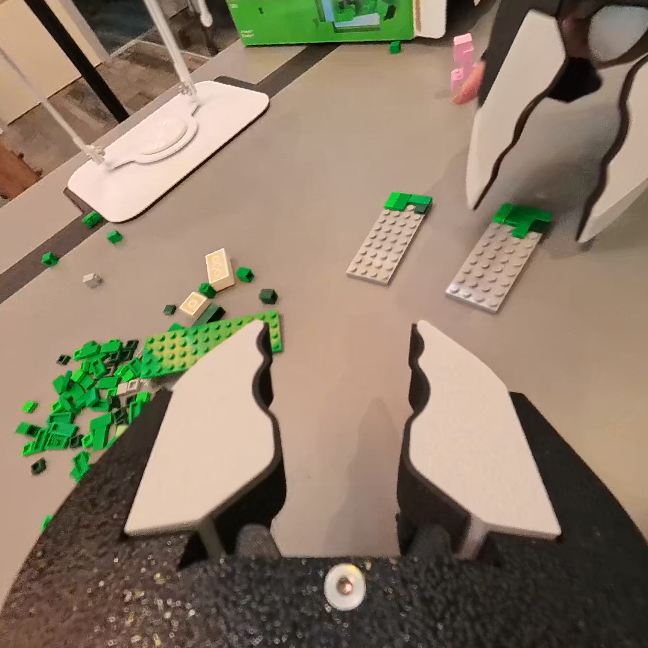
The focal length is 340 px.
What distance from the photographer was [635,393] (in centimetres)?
15.6

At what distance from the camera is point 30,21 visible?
2762 mm

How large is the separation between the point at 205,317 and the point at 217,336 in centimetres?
2.5

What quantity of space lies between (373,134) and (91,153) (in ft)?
1.01

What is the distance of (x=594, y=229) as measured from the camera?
7.53 inches

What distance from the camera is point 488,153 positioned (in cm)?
20.1

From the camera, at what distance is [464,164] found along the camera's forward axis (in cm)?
27.4

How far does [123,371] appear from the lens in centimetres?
25.3

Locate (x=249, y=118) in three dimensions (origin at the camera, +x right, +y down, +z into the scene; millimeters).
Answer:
(-80, -224, 402)

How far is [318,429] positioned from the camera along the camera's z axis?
19.3cm

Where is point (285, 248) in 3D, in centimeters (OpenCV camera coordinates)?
(-3.0, -5.9, 28.1)

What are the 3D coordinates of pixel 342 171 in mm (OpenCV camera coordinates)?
(17, -132, 313)

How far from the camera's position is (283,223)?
0.979ft

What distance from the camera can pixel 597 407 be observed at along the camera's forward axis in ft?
0.52

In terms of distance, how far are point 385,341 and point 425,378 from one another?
4.58 inches

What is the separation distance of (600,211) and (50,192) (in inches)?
22.04
